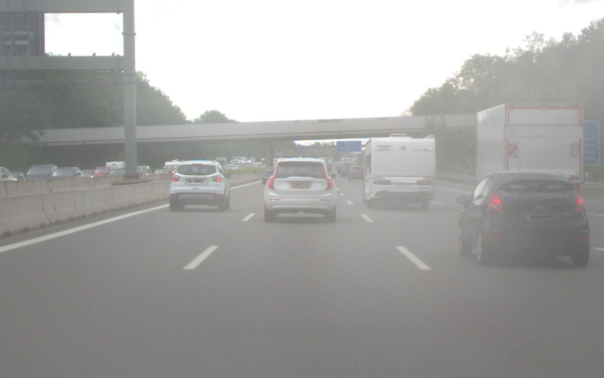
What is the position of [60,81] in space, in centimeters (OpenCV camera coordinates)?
(-1231, -543, 7018)

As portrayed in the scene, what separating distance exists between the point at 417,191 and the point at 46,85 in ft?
98.4

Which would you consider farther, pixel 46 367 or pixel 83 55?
pixel 83 55

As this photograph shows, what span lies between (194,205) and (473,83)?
9.52 metres

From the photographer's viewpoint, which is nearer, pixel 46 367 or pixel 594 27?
pixel 46 367

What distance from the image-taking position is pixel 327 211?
35305 millimetres

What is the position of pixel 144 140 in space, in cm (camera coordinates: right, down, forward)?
(-788, -239, 6899)

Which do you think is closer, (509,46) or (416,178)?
(509,46)

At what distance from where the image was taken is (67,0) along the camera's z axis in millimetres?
68756

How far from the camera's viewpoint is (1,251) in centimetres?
2355

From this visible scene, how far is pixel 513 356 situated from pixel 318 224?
79.0ft

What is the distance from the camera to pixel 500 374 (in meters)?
10.3

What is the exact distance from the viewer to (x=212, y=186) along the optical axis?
43.4 meters

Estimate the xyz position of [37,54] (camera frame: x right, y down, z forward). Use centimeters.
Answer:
(-1322, -668, 6911)

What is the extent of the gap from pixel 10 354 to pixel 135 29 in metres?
59.3

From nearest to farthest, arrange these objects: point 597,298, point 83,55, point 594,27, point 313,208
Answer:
point 597,298
point 313,208
point 594,27
point 83,55

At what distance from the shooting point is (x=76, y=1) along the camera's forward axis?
2721 inches

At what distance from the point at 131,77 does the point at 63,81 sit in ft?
11.3

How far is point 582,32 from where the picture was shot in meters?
42.1

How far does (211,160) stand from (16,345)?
32446 millimetres

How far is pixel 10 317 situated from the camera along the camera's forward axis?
537 inches

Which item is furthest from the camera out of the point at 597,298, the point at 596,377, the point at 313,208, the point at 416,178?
the point at 416,178

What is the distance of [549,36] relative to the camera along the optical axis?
42.3 meters
